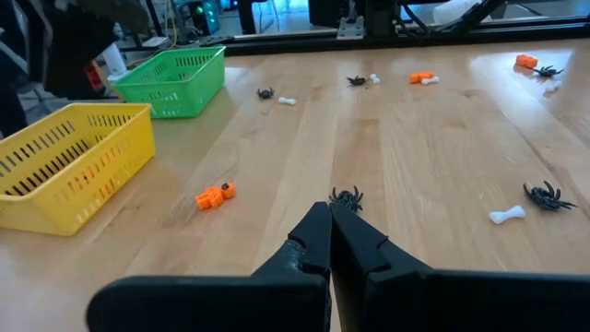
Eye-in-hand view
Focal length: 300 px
(1) Can you see whether the spot at pixel <442, 46> or the spot at pixel <365, 88> is farther from the camera?
A: the spot at pixel <365, 88>
B: the spot at pixel <442, 46>
Solution: B
(2) Which is further into the scene, the spot at pixel <64, 28> or the spot at pixel <421, 238>?
A: the spot at pixel <421, 238>
B: the spot at pixel <64, 28>
Solution: B
(3) The spot at pixel <336, 40> closer than the spot at pixel <278, 98>?
A: Yes
B: No
Solution: B
(4) What distance is the spot at pixel <448, 28> from the camera at?
A: 122 millimeters
B: 256 millimeters
C: 58 millimeters
D: 537 millimeters
Solution: D
